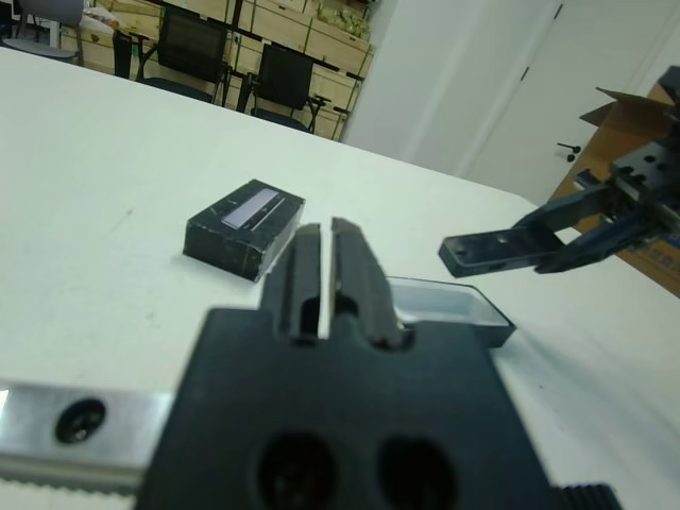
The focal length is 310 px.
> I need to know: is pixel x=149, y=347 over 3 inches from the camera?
Yes
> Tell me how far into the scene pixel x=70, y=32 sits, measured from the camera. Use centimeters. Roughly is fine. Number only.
113
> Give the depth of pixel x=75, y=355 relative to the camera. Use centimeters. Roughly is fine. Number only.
10
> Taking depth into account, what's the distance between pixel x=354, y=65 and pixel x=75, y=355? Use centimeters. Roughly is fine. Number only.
178
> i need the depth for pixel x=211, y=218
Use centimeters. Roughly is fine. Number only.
16
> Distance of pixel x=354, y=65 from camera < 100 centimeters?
No
